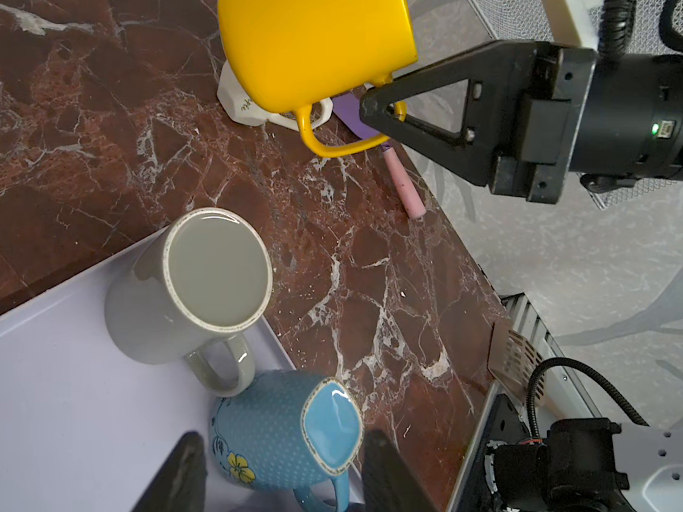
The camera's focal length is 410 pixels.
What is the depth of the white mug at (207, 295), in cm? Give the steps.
True span ≈ 8.6 cm
Edges: (133, 264), (259, 318)
Apparent span = √((259 − 133)² + (318 − 264)²) = 137 px
Depth = focal length × true span / apparent span = 410 × 8.6 / 137 = 25.7 cm
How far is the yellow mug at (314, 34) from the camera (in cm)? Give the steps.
True span ≈ 9.4 cm
Edges: (227, 56), (408, 11)
Apparent span = √((408 − 227)² + (56 − 11)²) = 187 px
Depth = focal length × true span / apparent span = 410 × 9.4 / 187 = 20.6 cm
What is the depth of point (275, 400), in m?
0.281
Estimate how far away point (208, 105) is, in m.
0.453
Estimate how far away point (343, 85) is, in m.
0.224
